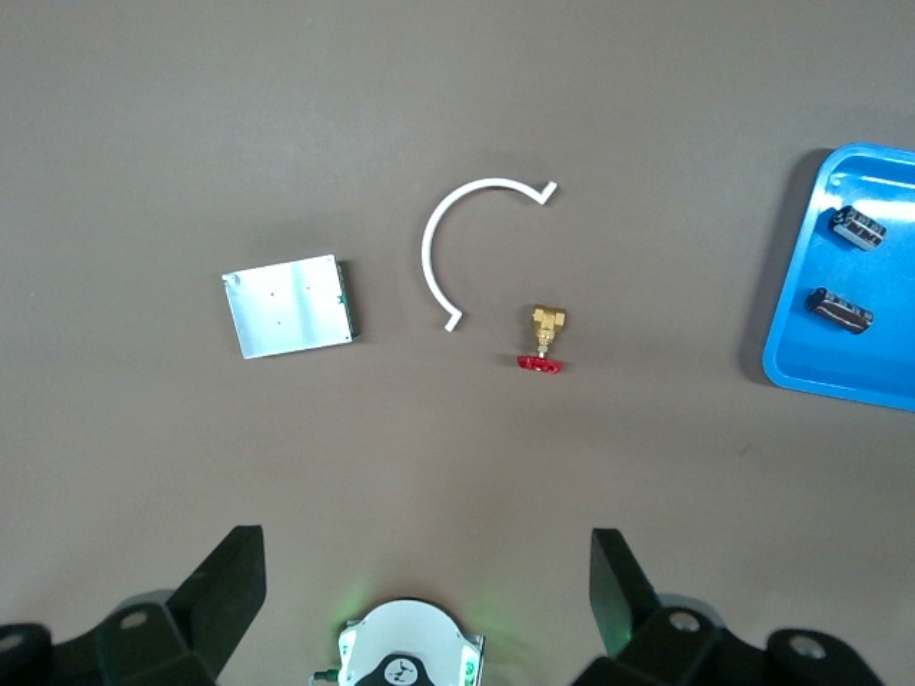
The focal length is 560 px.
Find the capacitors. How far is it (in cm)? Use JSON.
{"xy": [859, 226], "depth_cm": 57.6}
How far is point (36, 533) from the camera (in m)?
0.735
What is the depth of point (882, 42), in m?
0.565
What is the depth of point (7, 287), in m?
0.663
